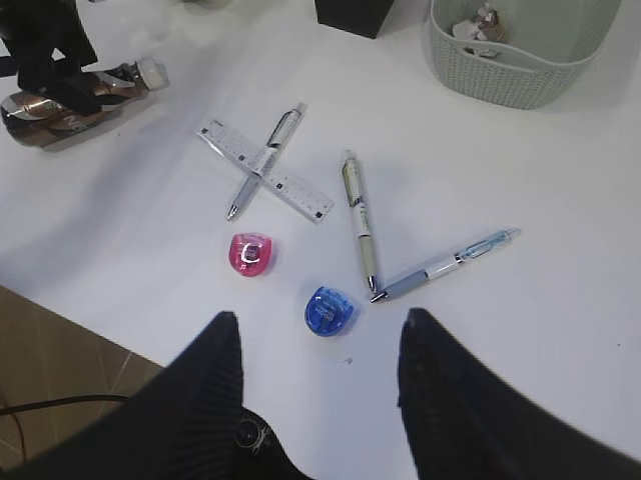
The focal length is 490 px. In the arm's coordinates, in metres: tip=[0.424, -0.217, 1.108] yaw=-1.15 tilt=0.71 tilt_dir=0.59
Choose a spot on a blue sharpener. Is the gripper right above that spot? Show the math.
Blue sharpener: pixel (330, 311)
Where the gripper would land: (363, 345)
Offset right in the picture ≈ -0.028 m
Offset up in the picture ≈ 0.029 m
Picture right, in the arm's axes = (cos(yaw), sin(yaw)) = (cos(-1.15), sin(-1.15)) = (0.408, -0.913)
Picture up, in the arm's axes = (-sin(yaw), cos(yaw)) = (0.913, 0.408)
Move = offset right × picture right + offset up × picture up = -0.028 × (0.408, -0.913) + 0.029 × (0.913, 0.408) = (0.015, 0.037) m
New position = tip + move = (0.424, -0.217) + (0.015, 0.037) = (0.439, -0.180) m
Length of the move = √(0.015² + 0.037²) = 0.040 m
Lined up (within 0.02 m)? 0.040 ≥ 0.02, so no
